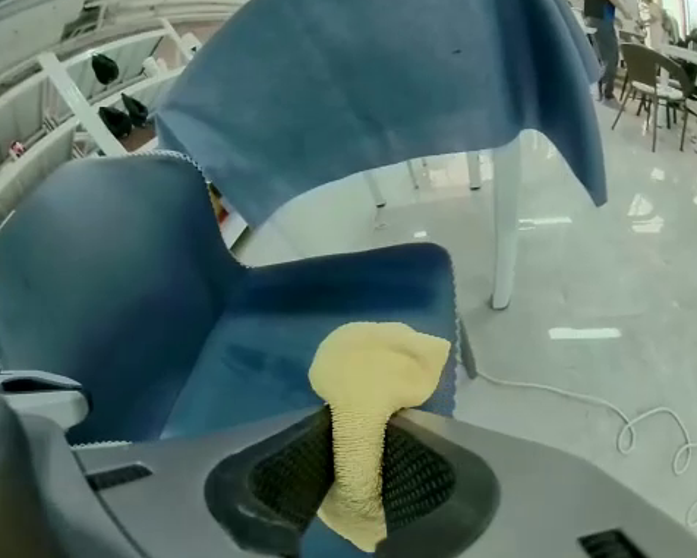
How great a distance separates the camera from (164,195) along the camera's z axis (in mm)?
298

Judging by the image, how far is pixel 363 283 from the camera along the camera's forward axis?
268 mm

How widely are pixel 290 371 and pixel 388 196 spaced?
1221mm

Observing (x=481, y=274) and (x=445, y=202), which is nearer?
(x=481, y=274)

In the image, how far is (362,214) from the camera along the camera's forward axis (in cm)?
126.0

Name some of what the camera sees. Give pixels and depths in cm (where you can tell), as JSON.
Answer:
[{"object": "cloth", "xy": [374, 372], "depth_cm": 9.9}, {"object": "white leg", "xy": [505, 229], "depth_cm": 38.3}, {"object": "blue cloth-draped table", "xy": [379, 51]}, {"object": "seat", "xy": [308, 331], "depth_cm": 25.6}]

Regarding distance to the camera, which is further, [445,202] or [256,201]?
[445,202]

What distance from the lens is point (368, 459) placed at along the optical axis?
0.279ft

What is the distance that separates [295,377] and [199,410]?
6.91 inches

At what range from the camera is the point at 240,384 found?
247mm

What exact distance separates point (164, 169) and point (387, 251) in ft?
1.257

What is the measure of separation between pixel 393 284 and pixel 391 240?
78.5cm

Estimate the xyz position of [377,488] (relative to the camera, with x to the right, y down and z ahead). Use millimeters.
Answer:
(13, 102, 81)

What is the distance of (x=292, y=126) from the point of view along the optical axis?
1.044 feet

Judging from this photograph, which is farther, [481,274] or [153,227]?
[481,274]

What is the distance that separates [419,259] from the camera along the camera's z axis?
25.4cm

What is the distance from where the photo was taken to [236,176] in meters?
0.416

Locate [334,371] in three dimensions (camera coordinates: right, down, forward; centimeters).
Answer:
(-0.7, 4.4, 10.1)
